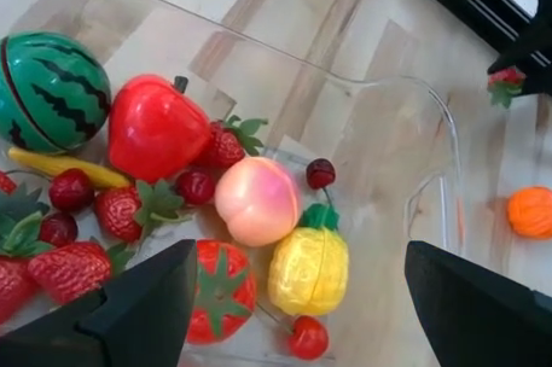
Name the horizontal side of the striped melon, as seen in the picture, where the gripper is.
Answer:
Right
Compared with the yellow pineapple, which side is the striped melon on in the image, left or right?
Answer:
Left
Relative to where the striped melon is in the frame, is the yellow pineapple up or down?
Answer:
Down
